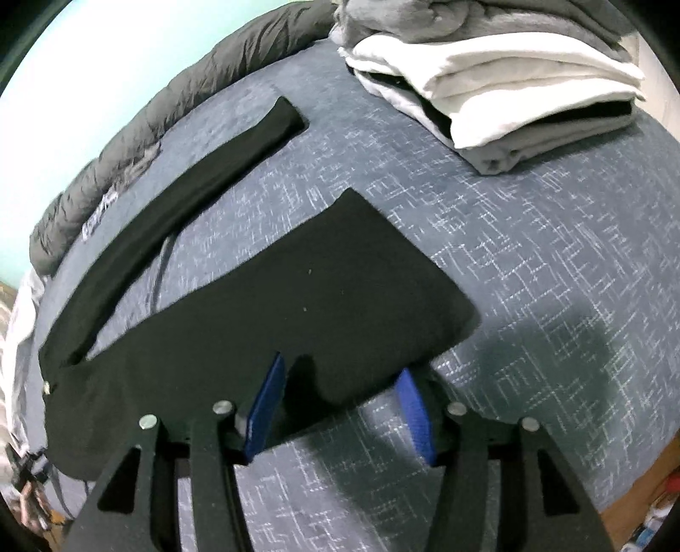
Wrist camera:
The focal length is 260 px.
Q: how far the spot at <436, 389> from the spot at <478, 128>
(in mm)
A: 142mm
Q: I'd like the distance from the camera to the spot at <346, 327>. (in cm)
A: 13.5cm
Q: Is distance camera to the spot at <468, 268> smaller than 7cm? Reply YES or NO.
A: NO
